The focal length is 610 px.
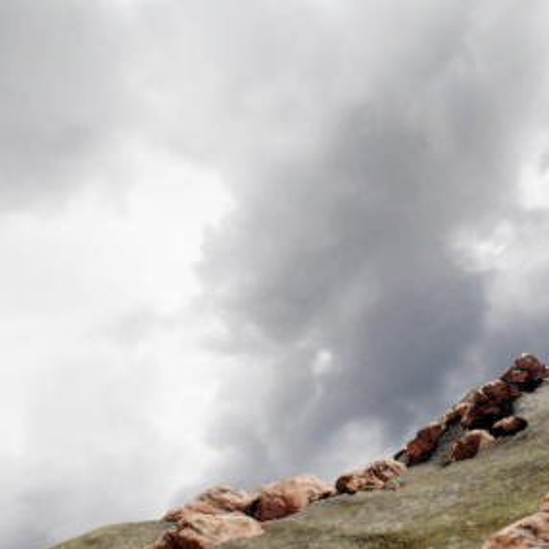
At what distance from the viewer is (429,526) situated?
60.8m

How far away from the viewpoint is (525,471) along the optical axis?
6717cm

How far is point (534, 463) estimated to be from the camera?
68.1 meters

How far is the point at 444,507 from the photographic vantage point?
2631 inches

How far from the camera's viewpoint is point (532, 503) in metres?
55.2
